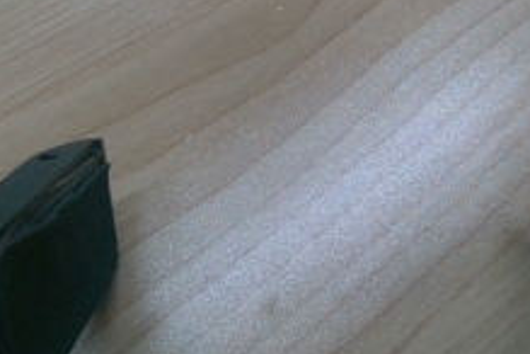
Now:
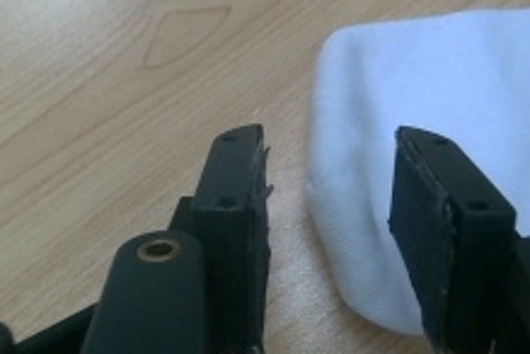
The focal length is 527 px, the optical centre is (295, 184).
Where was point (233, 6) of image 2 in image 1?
out of view
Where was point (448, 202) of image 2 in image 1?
on the gripper
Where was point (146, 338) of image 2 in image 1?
on the gripper
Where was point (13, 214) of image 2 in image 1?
out of view
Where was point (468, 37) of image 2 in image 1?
out of view
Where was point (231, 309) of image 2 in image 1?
on the gripper
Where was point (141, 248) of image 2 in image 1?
on the gripper
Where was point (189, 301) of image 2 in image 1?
on the gripper
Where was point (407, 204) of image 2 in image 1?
on the gripper
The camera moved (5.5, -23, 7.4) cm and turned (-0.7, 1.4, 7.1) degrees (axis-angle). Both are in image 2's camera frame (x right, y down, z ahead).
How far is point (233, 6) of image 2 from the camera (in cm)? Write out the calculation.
Same point in image 1: out of view, so can't triangulate
Depth: about 15.7 cm
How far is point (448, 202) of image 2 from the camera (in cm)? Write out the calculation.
Same point in image 1: it moves with the camera, so can't triangulate
Depth: about 8.0 cm
